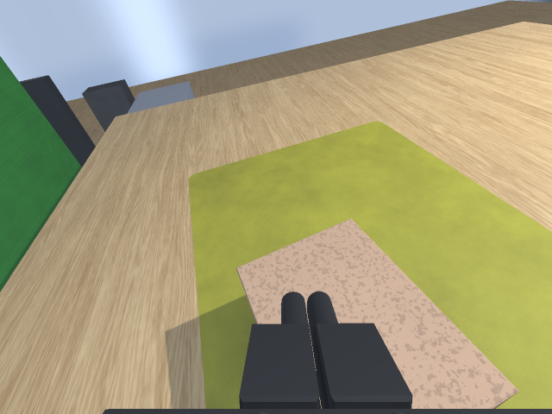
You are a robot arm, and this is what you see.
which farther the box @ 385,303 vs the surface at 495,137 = The surface at 495,137.
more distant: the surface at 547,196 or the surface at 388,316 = The surface at 547,196.
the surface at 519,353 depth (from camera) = 192 millimeters.
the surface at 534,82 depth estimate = 492 millimeters.
